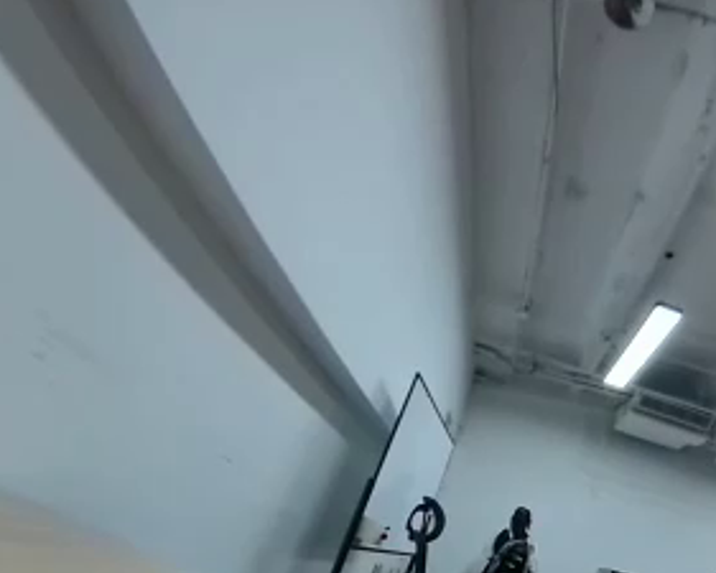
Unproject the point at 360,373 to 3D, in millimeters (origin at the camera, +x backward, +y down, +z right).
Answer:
(-1608, 357, 4)

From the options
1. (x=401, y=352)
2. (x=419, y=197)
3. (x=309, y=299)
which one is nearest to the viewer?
(x=309, y=299)

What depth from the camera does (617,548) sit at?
2.722 meters

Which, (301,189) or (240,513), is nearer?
(301,189)

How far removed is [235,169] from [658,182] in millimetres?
2435

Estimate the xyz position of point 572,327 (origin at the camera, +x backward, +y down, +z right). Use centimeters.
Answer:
(-331.9, 30.0, 202.1)

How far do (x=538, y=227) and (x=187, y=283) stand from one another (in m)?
2.223

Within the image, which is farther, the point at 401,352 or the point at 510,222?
the point at 510,222

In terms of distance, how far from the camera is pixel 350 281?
141.8 centimetres

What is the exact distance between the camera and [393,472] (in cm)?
167.2

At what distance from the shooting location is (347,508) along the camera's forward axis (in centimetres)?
210.6

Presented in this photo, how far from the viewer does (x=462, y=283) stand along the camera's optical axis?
2.893 m

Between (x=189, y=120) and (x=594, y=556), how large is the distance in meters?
4.522

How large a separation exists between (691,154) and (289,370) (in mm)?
2483

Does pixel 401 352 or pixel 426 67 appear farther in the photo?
pixel 401 352

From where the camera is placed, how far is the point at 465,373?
3.792 meters

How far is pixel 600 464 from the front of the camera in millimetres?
3382

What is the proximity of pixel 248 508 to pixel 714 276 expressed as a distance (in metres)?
3.436

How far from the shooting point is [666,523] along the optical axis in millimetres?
2717

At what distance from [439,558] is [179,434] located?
3.475m

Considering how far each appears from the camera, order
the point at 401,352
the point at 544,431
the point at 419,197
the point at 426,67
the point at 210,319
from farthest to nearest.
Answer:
the point at 544,431 → the point at 401,352 → the point at 419,197 → the point at 426,67 → the point at 210,319

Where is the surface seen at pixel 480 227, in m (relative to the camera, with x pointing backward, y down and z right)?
(-2.862, -0.466, 0.886)

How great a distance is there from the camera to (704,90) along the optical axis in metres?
1.546
